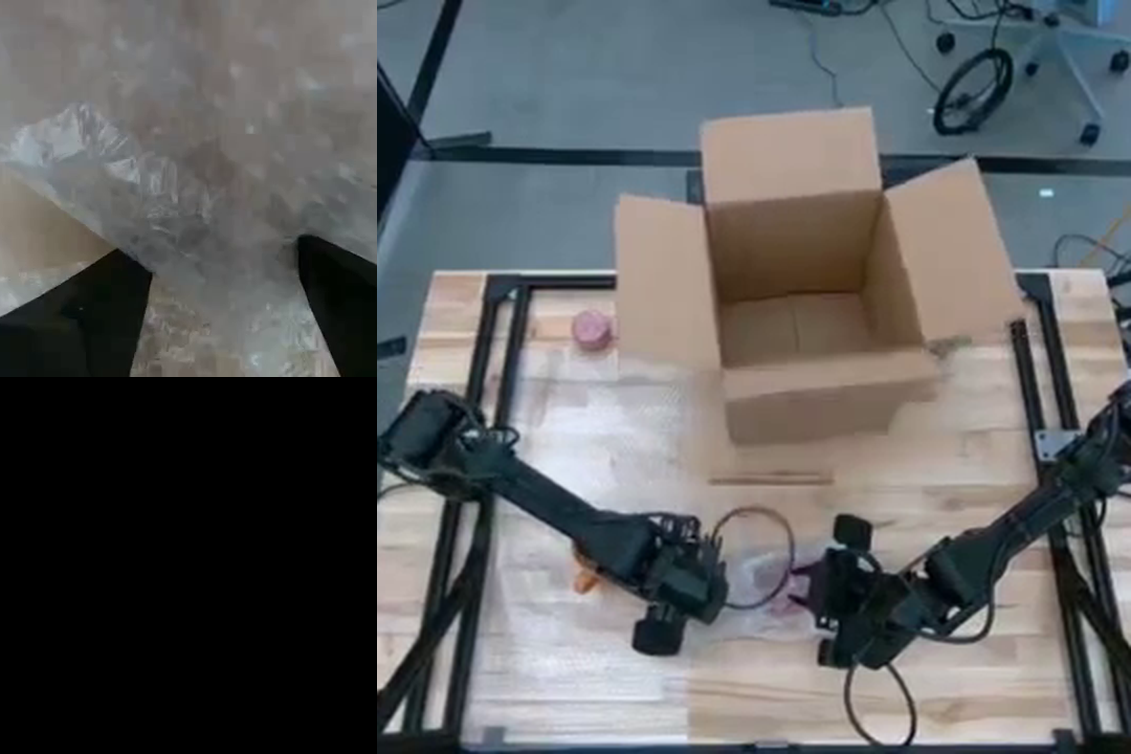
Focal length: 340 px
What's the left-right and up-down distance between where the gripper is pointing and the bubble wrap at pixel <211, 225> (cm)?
left 0.6 centimeters, up 1.5 centimeters

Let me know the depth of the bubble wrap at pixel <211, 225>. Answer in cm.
9.3 centimeters

